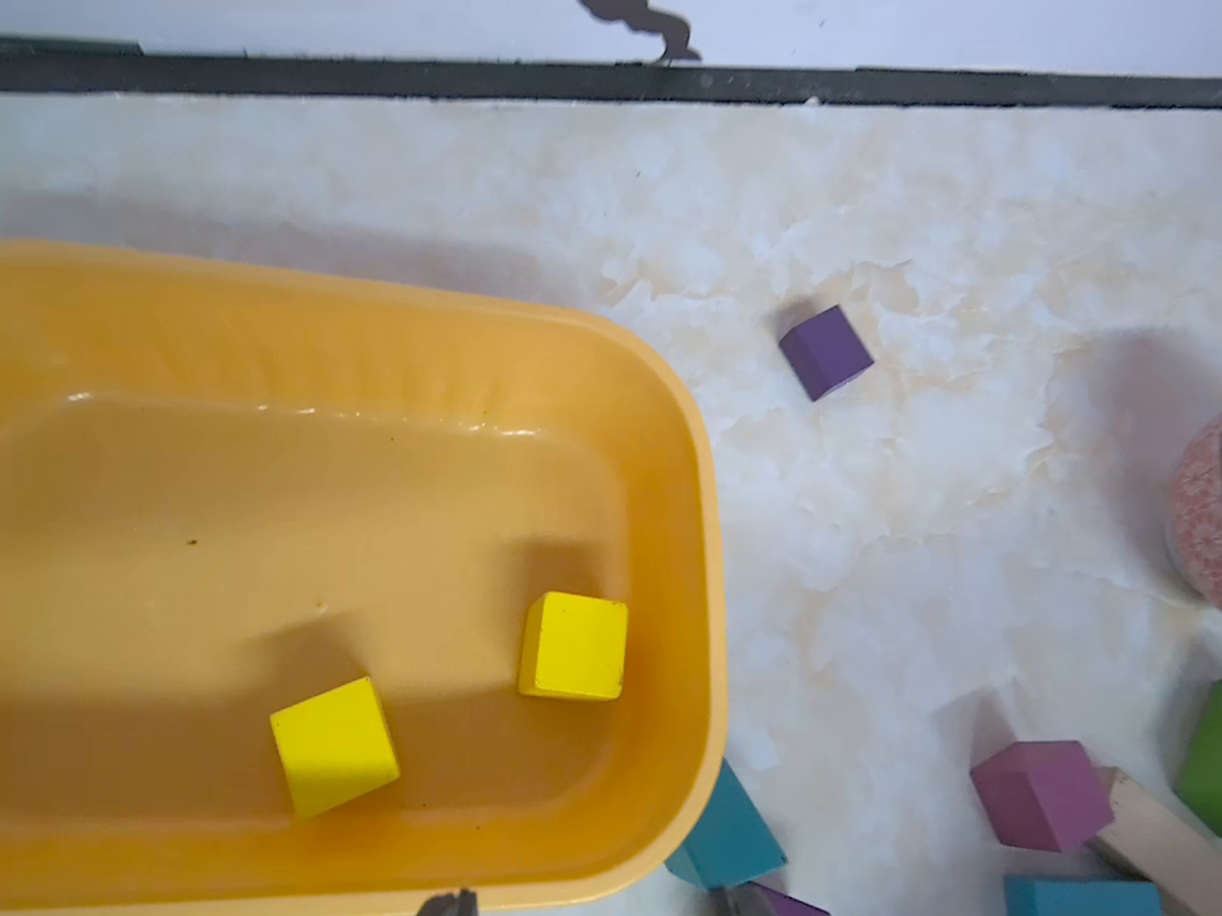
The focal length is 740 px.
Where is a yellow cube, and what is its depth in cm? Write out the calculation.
Location: (330, 729)
Endpoints: (313, 697), (353, 798)
Size in the image = √((353 − 313)² + (798 − 697)²) = 109 px
Real size ≈ 3.0 cm
Depth = focal length × real size ÷ size in the image = 740 × 3.0 ÷ 109 = 20.4 cm
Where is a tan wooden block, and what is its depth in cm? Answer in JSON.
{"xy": [1153, 843], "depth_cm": 29.8}
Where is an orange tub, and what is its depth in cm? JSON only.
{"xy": [132, 495], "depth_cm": 24.8}
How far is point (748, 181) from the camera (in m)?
0.36
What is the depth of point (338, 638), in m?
0.25
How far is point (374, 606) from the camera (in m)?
0.26
